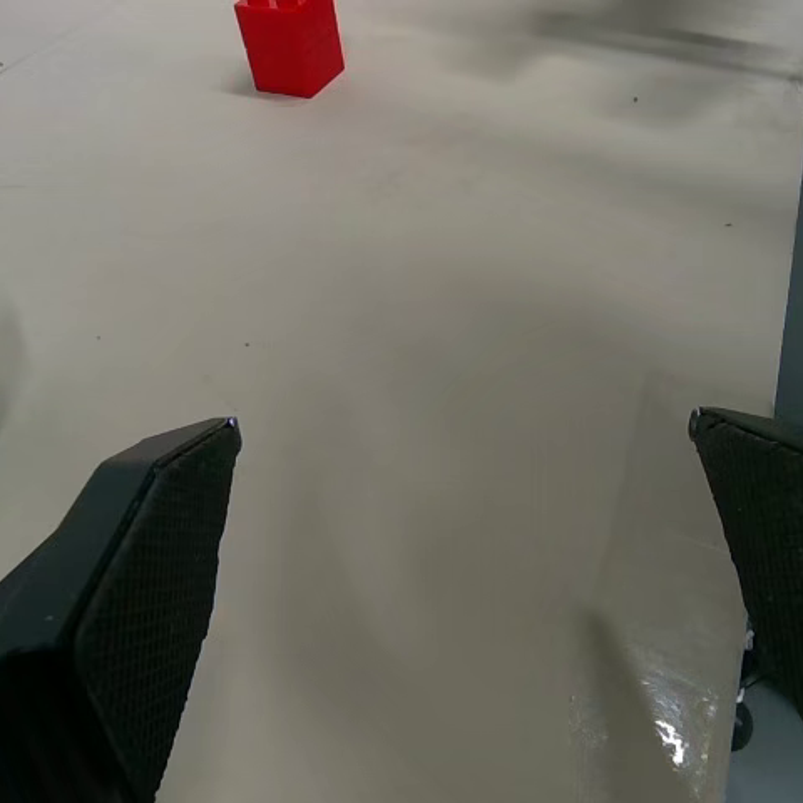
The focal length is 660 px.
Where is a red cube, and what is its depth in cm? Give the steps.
Position in the image: (291, 37)
Edge pixels: (246, 48), (340, 48)
Apparent span = 340 − 246 = 94 px
Physical span ≈ 4.1 cm
Depth = focal length × physical span ÷ apparent span = 660 × 4.1 ÷ 94 = 28.8 cm
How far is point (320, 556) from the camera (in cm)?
14.5
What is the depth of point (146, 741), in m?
0.066
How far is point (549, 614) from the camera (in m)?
0.138
